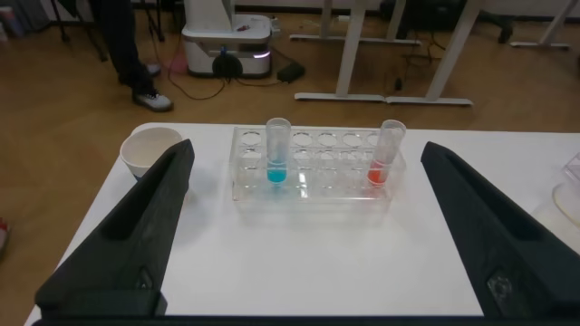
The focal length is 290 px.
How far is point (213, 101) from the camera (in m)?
1.832
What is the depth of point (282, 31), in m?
2.681
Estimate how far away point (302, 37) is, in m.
2.563
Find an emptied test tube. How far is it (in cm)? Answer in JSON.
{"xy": [393, 129], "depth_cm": 36.3}
